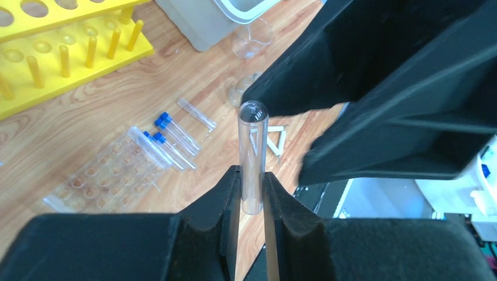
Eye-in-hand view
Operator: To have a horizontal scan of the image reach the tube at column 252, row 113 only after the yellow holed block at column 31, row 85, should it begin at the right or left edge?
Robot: left
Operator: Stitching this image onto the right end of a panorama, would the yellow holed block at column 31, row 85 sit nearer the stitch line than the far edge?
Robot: yes
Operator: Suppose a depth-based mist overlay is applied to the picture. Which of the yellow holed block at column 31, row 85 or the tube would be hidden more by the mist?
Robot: the yellow holed block
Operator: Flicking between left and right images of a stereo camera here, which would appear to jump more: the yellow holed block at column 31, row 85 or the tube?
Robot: the tube
